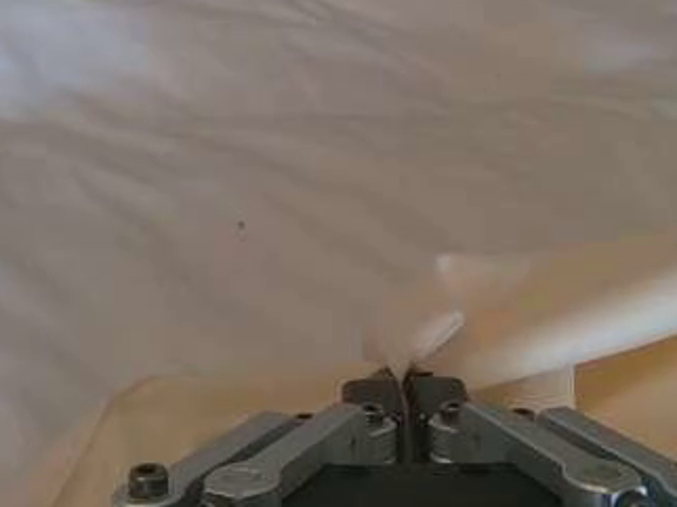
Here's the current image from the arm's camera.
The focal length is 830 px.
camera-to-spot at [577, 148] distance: 512 mm
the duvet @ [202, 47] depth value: 517 mm
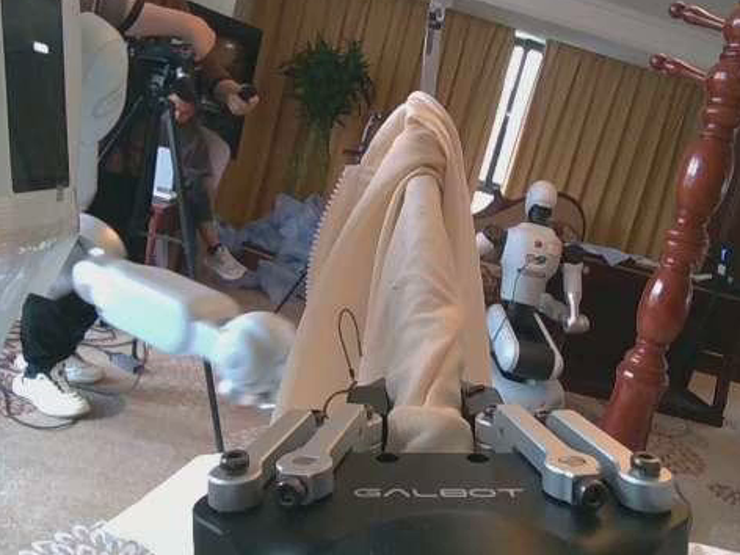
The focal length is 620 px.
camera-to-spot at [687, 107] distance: 5050 mm
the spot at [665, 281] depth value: 1052 mm
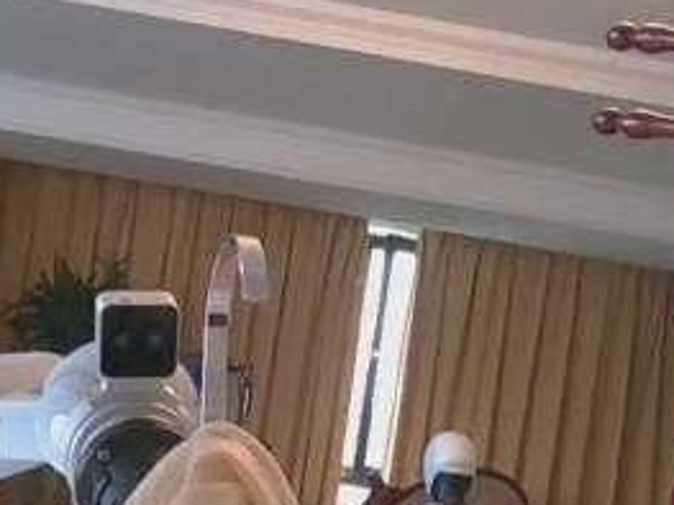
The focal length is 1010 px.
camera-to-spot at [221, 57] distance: 4055 mm
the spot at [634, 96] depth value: 3973 mm
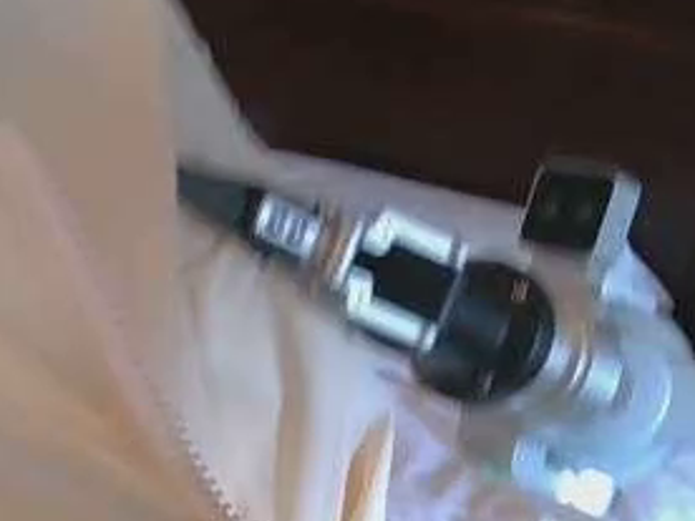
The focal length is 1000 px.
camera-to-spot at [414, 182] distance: 1902 mm
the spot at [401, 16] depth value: 1853 mm
